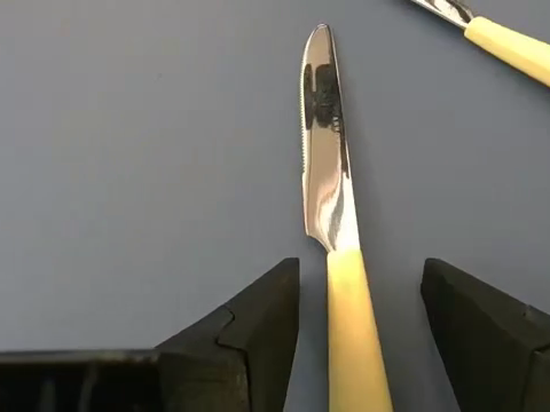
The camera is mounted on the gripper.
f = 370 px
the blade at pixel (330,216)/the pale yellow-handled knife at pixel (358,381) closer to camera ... pale yellow-handled knife
